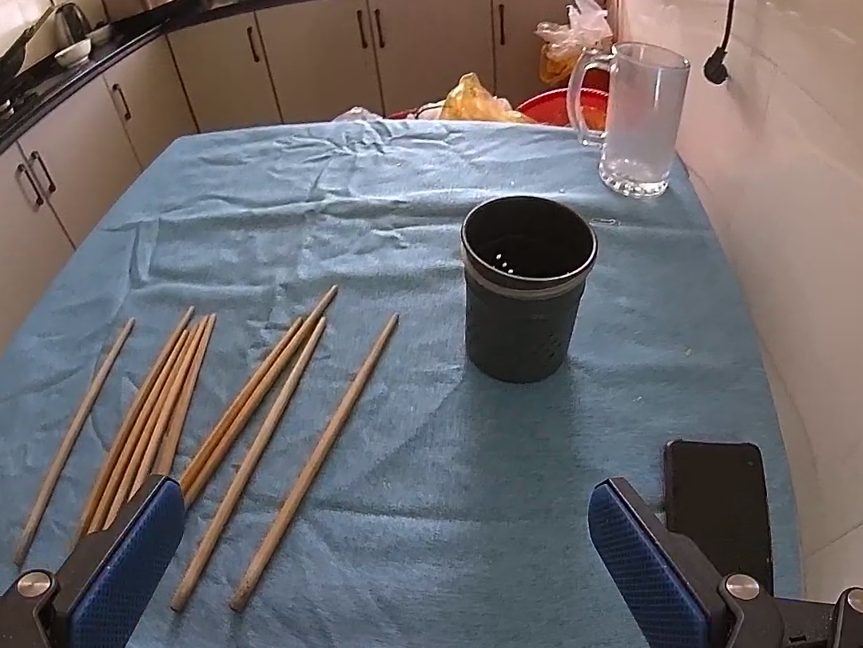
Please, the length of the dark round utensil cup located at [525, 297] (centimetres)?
12.2 cm
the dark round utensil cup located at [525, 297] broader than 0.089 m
no
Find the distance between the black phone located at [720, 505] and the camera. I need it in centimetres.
23.6 cm
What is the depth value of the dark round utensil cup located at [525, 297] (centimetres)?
25.8 cm
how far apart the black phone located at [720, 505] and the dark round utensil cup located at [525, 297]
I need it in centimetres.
18.0 cm
